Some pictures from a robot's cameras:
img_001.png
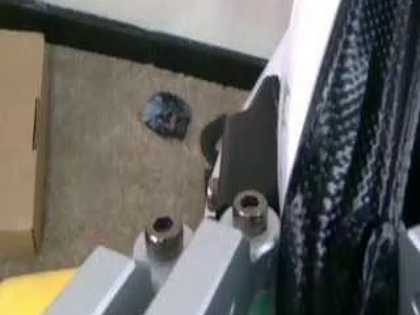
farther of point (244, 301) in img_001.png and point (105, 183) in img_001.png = point (105, 183) in img_001.png
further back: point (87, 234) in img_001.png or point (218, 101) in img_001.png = point (218, 101) in img_001.png
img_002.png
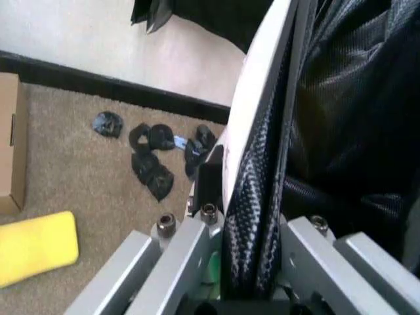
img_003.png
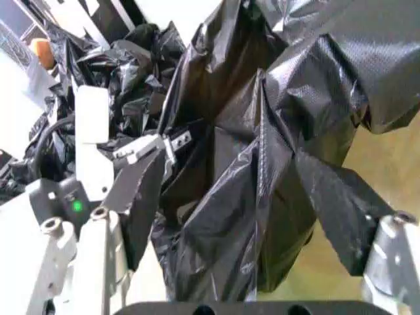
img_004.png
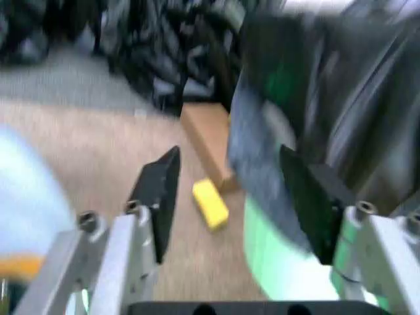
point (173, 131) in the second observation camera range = 0.555 metres
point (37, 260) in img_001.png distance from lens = 0.467 metres
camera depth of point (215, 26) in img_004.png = 0.752 metres
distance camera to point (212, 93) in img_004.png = 0.826 metres
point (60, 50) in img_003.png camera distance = 0.796 metres
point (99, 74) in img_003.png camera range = 0.748 metres
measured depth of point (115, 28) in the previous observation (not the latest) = 0.975 metres
